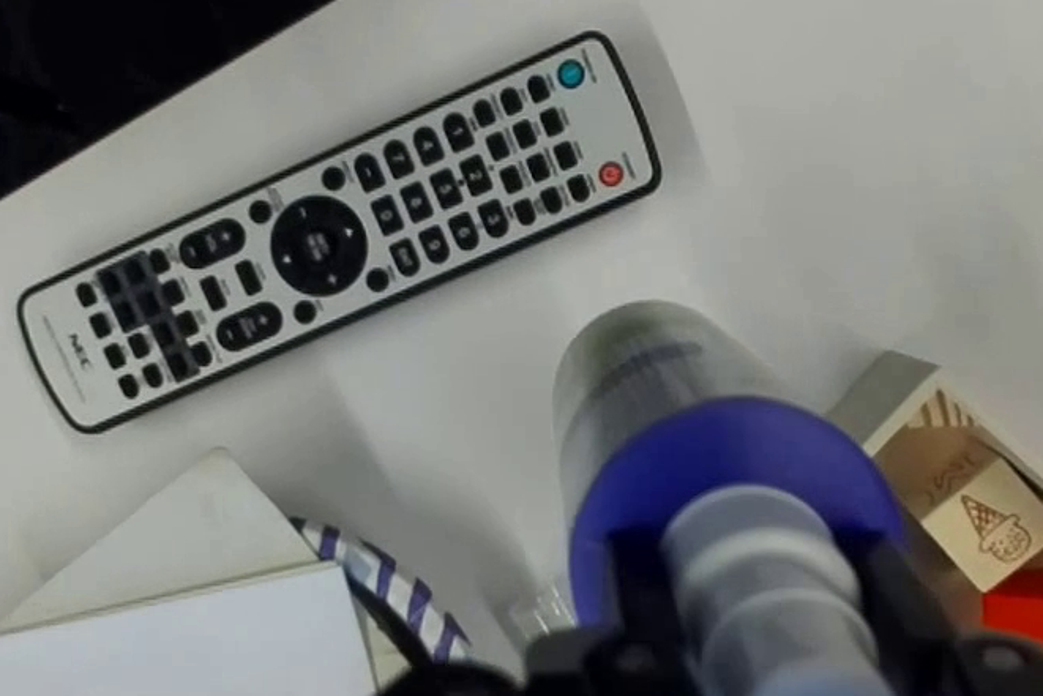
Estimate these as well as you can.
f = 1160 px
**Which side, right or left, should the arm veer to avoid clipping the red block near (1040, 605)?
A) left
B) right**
A

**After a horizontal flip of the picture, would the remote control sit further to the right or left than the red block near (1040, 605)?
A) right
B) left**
A

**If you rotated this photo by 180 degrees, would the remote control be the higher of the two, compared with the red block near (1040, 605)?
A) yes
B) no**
B

